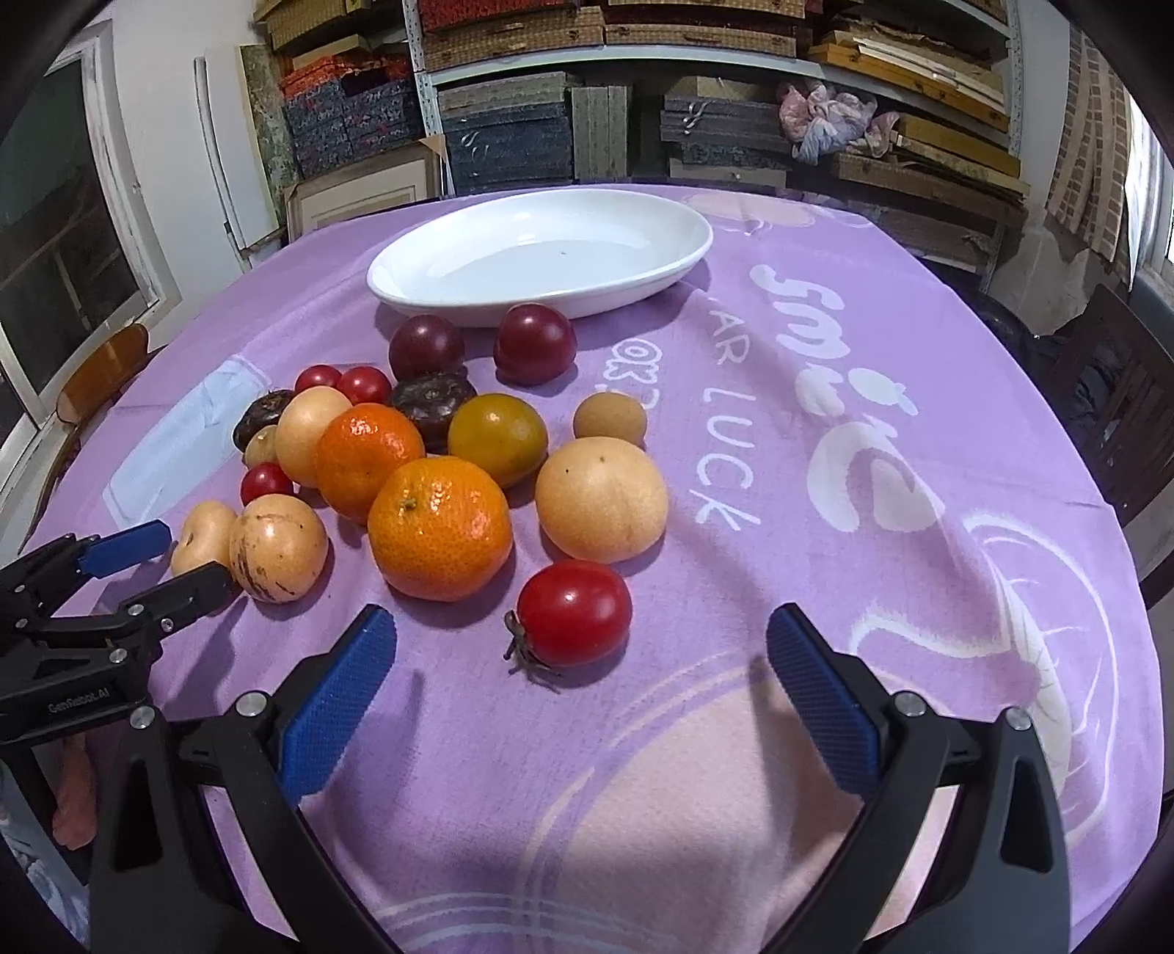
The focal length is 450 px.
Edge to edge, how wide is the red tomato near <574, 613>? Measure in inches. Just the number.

1.3

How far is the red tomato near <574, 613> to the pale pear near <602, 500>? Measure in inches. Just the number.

1.5

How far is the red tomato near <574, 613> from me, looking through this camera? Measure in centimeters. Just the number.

11.6

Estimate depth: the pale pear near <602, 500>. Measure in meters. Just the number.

0.138

